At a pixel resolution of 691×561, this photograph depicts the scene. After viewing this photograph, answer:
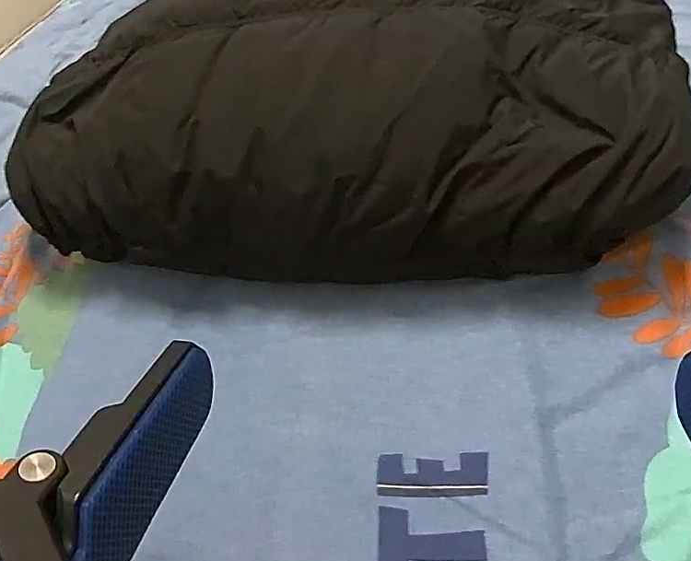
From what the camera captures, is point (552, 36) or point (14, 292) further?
point (14, 292)

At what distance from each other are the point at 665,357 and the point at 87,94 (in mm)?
444

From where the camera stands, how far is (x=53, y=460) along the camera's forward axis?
0.256 ft

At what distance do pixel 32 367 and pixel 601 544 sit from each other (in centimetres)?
40.0

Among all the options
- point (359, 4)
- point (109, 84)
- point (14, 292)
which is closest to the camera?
point (359, 4)

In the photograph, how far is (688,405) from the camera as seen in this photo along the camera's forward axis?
9.9 centimetres

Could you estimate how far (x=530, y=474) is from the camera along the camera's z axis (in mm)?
269

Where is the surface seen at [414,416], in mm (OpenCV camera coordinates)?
(36, 76, 306)

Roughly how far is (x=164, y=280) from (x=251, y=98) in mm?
162

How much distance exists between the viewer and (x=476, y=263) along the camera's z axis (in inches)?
12.66

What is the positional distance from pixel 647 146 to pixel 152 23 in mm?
365

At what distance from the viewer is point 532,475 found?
268 millimetres

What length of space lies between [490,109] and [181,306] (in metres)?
0.252

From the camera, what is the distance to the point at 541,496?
0.854ft

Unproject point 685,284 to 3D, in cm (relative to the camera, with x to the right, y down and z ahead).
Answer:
(20.7, 0.9, 30.6)

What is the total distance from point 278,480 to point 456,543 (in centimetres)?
10.1

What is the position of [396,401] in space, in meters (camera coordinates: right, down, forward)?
(0.027, 0.068, 0.315)

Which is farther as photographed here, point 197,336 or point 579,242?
point 197,336

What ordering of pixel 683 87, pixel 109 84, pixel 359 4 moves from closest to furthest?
pixel 683 87 → pixel 359 4 → pixel 109 84

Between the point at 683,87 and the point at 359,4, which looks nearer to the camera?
the point at 683,87

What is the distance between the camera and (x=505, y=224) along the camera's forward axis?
293 mm

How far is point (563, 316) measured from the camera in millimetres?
319

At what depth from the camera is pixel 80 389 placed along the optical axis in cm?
37.2
